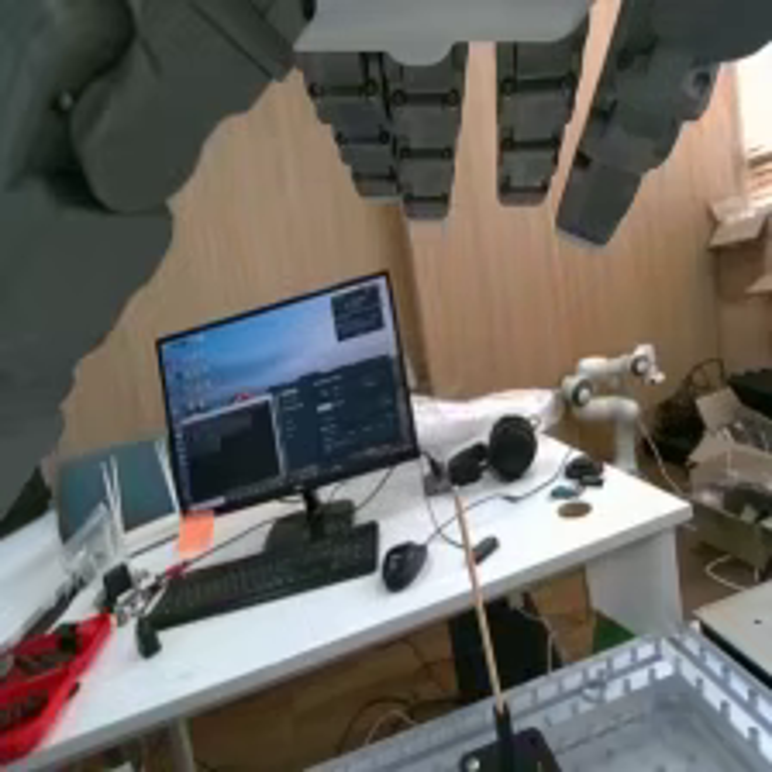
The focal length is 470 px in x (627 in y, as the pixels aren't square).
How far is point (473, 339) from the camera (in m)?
2.627
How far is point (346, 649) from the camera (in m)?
0.693
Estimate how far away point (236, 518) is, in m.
1.251
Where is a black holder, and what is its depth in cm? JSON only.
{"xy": [525, 746], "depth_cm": 37.0}
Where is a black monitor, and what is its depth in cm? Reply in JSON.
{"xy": [301, 394], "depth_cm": 104.9}
